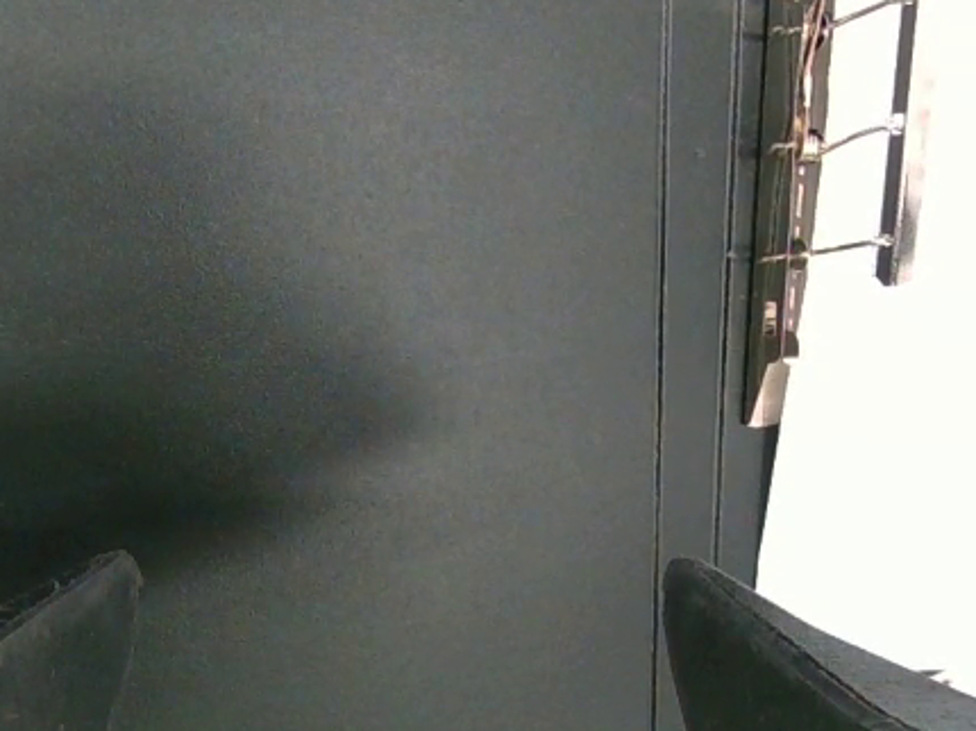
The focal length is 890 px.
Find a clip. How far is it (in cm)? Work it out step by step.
Pixel: (802, 12)
Edges: (758, 167), (919, 176)
Size in pixels = √((919 − 758)² + (176 − 167)²) = 161 px
Real size ≈ 3.4 cm
Depth = focal length × real size / size in pixels = 890 × 3.4 / 161 = 18.8 cm
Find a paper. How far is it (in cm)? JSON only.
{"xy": [963, 523], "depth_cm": 27.7}
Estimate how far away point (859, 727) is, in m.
0.081
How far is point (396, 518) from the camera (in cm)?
18.6
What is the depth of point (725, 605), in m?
0.120
